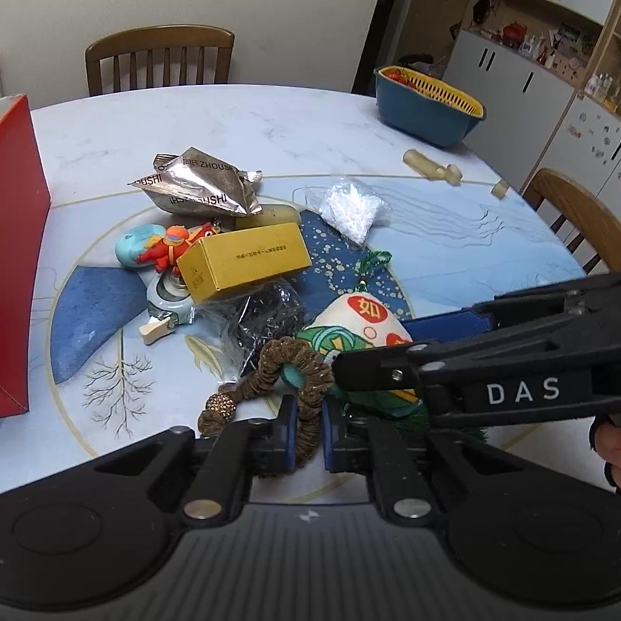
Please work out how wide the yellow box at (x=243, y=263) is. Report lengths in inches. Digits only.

1.3

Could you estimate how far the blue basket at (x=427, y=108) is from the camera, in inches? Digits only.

15.8

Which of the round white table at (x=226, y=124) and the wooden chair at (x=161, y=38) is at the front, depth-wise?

round white table

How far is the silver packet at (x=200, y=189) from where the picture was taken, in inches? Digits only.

8.9

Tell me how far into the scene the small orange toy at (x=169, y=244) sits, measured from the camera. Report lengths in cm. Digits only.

20.1

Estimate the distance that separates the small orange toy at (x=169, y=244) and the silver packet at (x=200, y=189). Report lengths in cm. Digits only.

5.2

